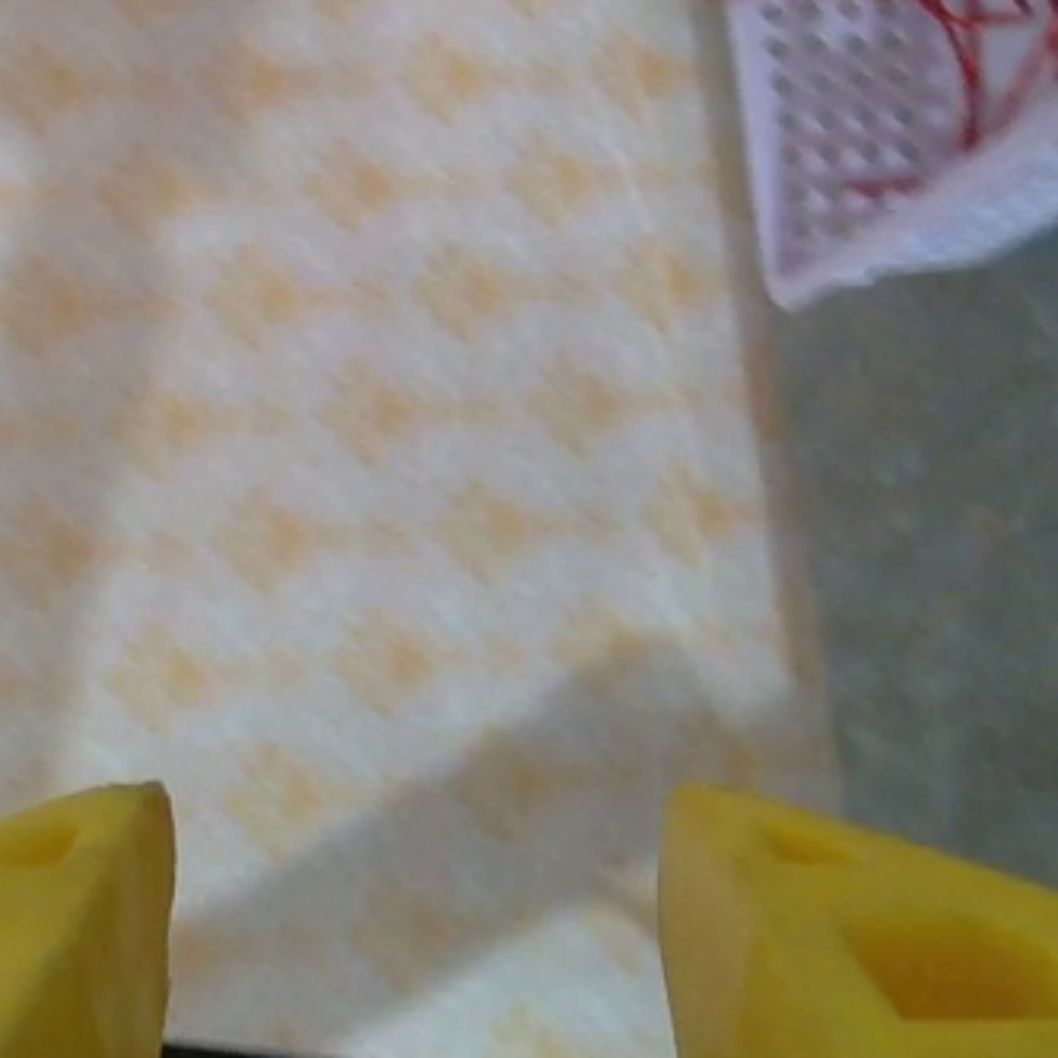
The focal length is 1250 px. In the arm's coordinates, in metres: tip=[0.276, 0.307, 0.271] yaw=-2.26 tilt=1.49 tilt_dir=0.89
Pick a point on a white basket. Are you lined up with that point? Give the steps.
White basket: pixel (865, 179)
Spot straight below the gripper: right of the image
Offset right in the image ~ -0.363 m
Offset up in the image ~ -0.066 m
Image right, in the arm's axes = (cos(yaw), sin(yaw)) = (cos(-2.26), sin(-2.26)) = (-0.636, -0.772)
Image up, in the arm's axes = (-sin(yaw), cos(yaw)) = (0.772, -0.636)
Move = offset right * image right + offset up * image up = -0.363 * (-0.636, -0.772) + (-0.066) * (0.772, -0.636) = (0.180, 0.322) m
Goal = tip + move = (0.276, 0.307) + (0.180, 0.322) = (0.456, 0.629) m
Distance to move = sqrt(0.180**2 + 0.322**2) = 0.369 m
Lined up (within 0.02 m)? 0.369 >= 0.02, so no
